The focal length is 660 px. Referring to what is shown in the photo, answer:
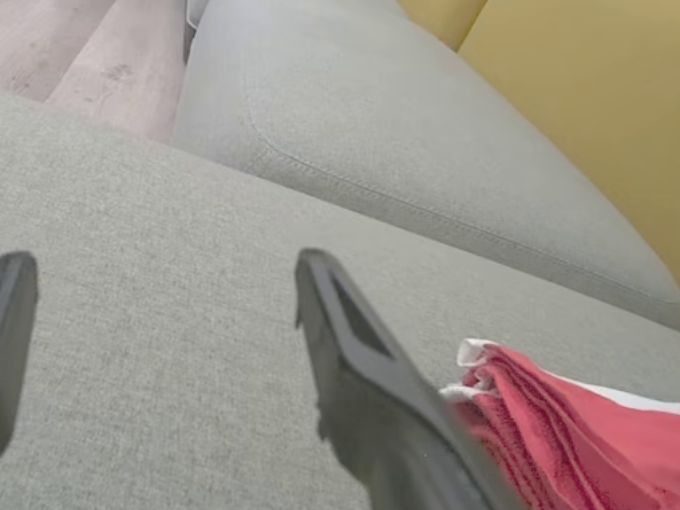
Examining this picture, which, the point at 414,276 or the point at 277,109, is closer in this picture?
the point at 414,276

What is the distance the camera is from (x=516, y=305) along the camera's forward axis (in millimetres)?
464

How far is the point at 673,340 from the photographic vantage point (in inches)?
22.19

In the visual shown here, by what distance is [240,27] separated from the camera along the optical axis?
39.90 inches

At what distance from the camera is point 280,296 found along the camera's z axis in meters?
0.330

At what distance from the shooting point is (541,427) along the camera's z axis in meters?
0.274

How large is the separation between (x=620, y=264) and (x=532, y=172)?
0.142 m

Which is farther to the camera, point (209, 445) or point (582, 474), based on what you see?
point (582, 474)

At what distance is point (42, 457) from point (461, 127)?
73.3 centimetres

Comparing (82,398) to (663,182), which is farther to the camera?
(663,182)

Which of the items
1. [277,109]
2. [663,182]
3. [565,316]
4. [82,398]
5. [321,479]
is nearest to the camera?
[82,398]

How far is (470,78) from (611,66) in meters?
0.214

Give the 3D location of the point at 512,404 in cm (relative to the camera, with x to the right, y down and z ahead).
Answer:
(6.2, 5.6, 27.7)

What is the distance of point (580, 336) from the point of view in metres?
0.468

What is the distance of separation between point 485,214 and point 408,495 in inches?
26.11

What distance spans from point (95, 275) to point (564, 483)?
0.642ft

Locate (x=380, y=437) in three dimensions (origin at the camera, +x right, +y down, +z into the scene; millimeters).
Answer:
(4, 22, 84)

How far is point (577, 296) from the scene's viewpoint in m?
0.546

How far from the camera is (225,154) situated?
2.223 feet

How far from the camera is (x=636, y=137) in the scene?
42.33 inches

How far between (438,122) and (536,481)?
2.043 feet

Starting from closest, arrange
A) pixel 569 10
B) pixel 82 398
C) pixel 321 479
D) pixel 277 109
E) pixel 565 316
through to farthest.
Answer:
pixel 82 398 → pixel 321 479 → pixel 565 316 → pixel 277 109 → pixel 569 10

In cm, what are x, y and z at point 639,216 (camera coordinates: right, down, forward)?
(39.3, -5.6, 101.4)
